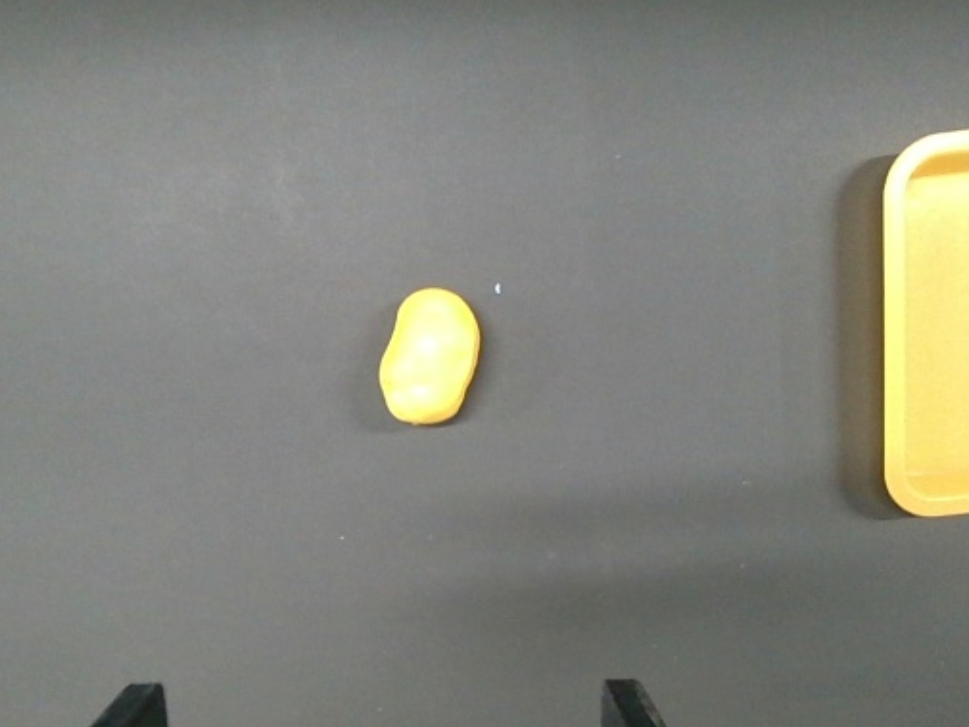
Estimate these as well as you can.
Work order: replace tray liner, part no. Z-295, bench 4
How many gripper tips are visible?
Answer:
Two gripper tips are visible.
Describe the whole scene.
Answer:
A plain grey surface with a few pale specks holds a smooth, rounded yellow object. A yellow tray with rounded corners is partly in view on the right. Two dark gripper tips poke in along the bottom edge.
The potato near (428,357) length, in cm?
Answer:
About 9.3 cm.
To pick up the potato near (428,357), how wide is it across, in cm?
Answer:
About 6.2 cm.
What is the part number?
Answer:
Z-295
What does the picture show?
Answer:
A small, lumpy yellow object lies on a dark grey surface, with part of a yellow tray at the right edge.
